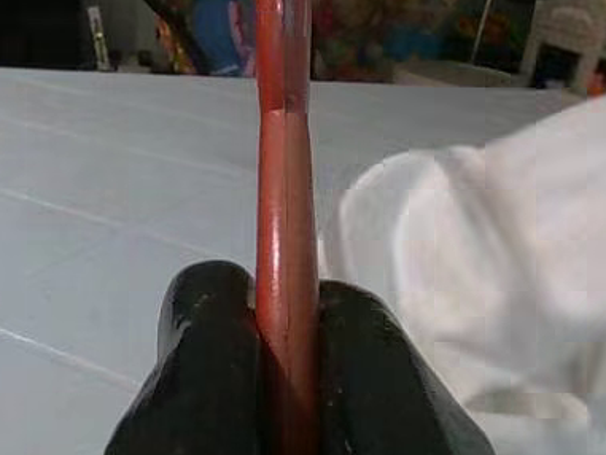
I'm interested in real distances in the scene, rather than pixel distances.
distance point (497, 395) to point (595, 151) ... 90 millimetres
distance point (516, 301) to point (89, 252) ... 221 millimetres
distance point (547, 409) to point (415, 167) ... 93 millimetres
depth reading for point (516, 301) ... 201 millimetres
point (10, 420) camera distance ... 215 millimetres
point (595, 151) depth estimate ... 228 millimetres
